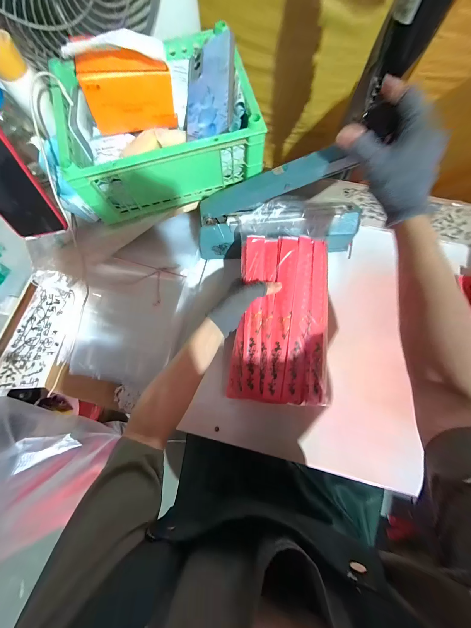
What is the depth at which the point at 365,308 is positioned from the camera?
46.5 cm

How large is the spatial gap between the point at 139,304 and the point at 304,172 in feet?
1.224

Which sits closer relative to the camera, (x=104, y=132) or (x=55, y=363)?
(x=104, y=132)

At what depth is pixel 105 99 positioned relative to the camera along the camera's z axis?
0.304 meters

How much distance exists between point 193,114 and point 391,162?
0.294m

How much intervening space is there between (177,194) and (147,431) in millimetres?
375

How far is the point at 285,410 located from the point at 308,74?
0.770m

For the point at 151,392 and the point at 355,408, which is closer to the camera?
the point at 151,392

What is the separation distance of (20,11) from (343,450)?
2.817 ft

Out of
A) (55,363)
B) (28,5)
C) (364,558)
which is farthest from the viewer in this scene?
(55,363)

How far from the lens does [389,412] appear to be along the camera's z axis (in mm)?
389

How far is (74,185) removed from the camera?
30.5 centimetres

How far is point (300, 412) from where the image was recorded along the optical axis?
0.358 metres

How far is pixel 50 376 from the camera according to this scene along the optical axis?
0.429 metres

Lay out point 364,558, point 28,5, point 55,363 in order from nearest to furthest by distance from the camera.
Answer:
point 364,558 < point 28,5 < point 55,363

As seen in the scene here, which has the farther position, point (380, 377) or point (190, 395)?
point (380, 377)

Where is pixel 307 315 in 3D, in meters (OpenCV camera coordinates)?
(0.115, 0.002, 0.354)

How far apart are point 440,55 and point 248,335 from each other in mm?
1003

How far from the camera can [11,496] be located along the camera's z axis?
40.5 centimetres

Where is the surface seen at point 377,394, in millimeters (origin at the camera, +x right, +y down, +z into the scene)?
(269, 152, 420)

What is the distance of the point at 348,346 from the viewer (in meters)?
0.488

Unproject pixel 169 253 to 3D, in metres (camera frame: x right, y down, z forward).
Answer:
(-0.138, -0.125, 0.461)

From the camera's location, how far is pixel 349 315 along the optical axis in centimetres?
49.5
